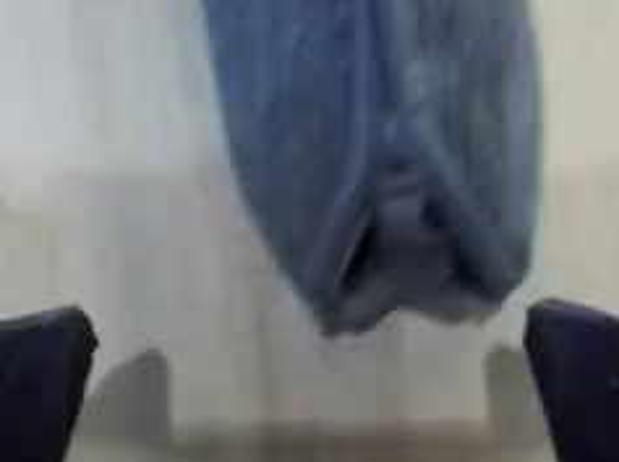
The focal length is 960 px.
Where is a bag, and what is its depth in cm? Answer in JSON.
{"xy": [369, 45], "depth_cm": 21.0}
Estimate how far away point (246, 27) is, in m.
0.249
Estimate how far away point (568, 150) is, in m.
0.292
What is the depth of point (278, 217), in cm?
24.7
